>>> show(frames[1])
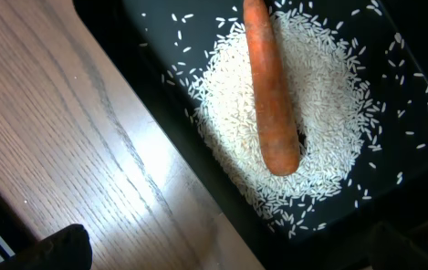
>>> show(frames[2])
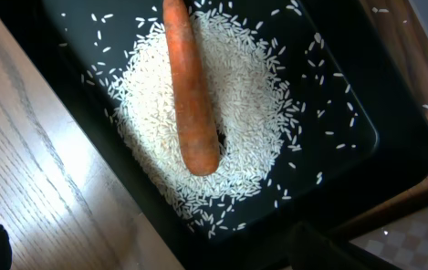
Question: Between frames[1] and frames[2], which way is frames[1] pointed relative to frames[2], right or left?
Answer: Left

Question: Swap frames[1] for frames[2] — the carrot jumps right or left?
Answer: Left

